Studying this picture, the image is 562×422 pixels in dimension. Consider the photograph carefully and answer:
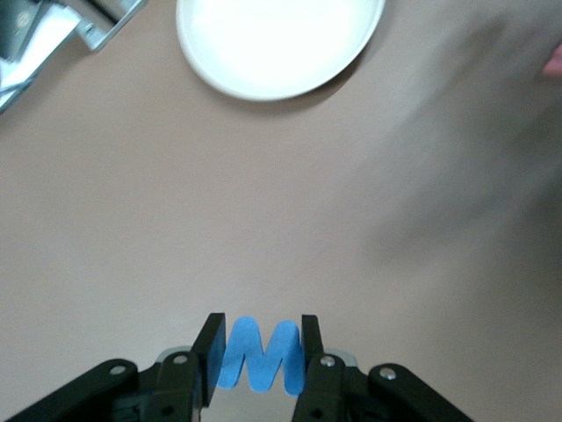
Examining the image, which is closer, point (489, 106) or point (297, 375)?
point (297, 375)

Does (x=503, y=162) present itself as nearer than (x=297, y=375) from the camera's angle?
No

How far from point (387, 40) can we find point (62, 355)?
18.52 inches

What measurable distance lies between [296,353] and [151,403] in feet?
0.225

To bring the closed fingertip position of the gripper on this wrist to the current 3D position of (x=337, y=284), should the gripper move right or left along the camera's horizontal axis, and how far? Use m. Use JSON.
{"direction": "right", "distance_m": 0.060}

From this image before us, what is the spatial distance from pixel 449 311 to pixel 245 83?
27.8cm

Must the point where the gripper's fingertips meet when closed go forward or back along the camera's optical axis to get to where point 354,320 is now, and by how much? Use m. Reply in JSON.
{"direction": "forward", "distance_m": 0.144}

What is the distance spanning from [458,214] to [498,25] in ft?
0.557

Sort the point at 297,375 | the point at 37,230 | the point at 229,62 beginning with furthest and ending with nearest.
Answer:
the point at 37,230, the point at 229,62, the point at 297,375

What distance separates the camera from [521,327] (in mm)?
279

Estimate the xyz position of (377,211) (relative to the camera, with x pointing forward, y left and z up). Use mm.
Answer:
(309, -85, 3)

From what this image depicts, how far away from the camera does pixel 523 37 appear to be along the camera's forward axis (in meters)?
0.292

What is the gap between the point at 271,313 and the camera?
0.325 m

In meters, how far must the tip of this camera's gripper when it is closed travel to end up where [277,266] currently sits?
0.162

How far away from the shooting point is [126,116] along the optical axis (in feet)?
1.220

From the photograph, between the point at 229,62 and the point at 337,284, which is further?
the point at 229,62

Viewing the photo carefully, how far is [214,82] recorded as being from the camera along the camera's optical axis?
0.323 metres

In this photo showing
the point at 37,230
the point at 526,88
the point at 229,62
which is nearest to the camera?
the point at 526,88

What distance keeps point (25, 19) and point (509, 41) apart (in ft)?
1.667

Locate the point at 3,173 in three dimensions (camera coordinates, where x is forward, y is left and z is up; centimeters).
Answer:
(40.4, 33.6, 4.9)

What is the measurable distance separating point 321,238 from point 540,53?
24.5cm

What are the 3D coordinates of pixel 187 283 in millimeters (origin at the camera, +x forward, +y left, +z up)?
(345, 98, -70)

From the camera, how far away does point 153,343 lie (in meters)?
0.350

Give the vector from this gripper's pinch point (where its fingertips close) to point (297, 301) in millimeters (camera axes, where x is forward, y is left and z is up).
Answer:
(156, -23, -19)

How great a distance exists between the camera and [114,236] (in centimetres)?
36.7

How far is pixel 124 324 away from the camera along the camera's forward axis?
1.177ft

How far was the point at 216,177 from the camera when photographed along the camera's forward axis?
345 millimetres
